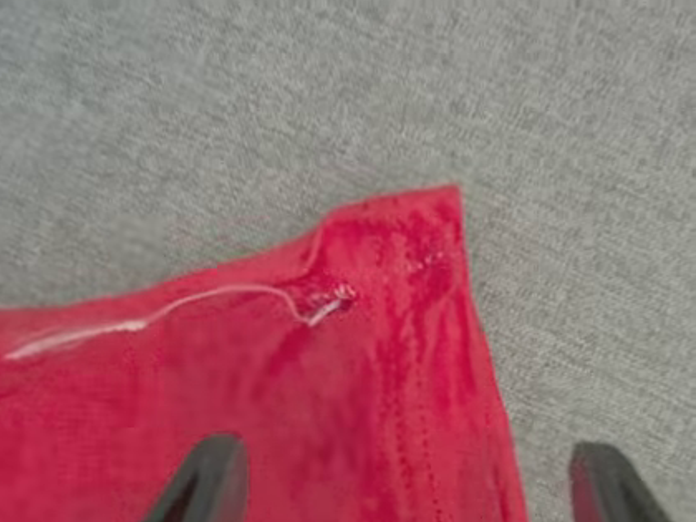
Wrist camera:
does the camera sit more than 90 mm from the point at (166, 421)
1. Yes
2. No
1

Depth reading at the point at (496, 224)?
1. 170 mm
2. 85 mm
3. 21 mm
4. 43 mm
1

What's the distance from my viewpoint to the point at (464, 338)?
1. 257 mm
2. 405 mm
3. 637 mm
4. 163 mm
4

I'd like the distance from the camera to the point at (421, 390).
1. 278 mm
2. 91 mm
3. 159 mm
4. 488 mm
3

